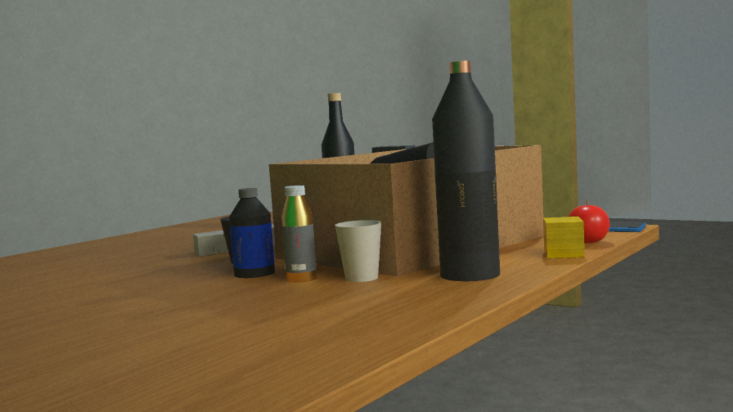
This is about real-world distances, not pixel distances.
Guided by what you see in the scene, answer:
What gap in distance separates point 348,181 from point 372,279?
167 millimetres

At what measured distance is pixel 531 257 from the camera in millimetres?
1205

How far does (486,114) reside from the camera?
1044 mm

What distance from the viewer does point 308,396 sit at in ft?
2.146

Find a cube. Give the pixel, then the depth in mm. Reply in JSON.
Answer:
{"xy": [564, 237], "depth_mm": 1176}

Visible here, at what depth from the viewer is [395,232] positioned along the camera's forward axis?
3.660ft

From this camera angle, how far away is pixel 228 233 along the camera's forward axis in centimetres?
129.3

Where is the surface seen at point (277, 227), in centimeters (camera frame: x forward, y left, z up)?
(132.2, 15.7, -3.8)

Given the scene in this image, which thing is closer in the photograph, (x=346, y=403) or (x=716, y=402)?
(x=346, y=403)

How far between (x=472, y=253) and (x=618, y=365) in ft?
5.561

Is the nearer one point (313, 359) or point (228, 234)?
point (313, 359)

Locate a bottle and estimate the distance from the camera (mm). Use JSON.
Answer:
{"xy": [251, 237], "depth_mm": 1174}

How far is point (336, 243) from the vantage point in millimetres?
1213

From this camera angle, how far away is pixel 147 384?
2.337ft

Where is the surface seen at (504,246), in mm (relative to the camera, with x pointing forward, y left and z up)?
(1310, -242, -71)

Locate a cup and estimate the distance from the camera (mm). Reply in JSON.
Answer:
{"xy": [359, 248], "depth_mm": 1090}

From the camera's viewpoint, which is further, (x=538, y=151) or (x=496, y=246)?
(x=538, y=151)

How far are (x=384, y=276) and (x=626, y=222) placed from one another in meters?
0.570

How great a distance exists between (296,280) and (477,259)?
274 mm

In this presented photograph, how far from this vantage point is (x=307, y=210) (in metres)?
1.124
